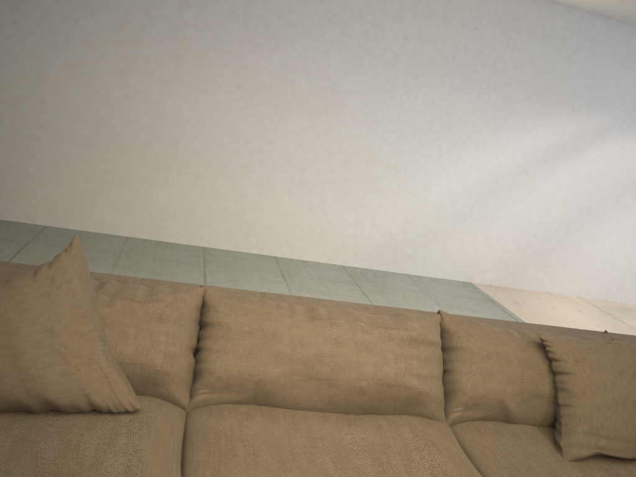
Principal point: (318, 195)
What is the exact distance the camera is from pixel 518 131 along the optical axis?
4.77 meters

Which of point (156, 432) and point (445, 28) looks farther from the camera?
point (445, 28)

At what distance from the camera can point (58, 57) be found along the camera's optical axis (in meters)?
3.91

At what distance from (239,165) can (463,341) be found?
2.86 m

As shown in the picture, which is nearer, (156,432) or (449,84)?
(156,432)

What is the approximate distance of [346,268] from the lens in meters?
4.60

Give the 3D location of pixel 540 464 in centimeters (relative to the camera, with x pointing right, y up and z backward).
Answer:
(64, -77, -157)

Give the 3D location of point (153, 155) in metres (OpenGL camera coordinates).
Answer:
(-1.25, 0.30, -4.17)

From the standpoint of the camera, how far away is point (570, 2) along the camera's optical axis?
4.49m

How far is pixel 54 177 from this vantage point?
4.06 m

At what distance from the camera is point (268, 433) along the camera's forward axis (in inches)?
57.1

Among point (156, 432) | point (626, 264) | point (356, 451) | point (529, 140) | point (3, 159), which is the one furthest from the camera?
point (626, 264)

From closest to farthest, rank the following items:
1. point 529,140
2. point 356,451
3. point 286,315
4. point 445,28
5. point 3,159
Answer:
point 356,451
point 286,315
point 3,159
point 445,28
point 529,140

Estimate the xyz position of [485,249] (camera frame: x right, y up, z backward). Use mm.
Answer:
(1504, -491, -4933)

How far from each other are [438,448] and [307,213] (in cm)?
306

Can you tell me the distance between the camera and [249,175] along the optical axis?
4.36 meters

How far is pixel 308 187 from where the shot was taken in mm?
4479

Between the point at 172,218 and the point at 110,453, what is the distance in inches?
124

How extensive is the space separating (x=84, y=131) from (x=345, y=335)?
123 inches

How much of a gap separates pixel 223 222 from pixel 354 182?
1.12 metres

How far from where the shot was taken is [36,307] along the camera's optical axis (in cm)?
136

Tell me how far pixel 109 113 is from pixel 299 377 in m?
3.10
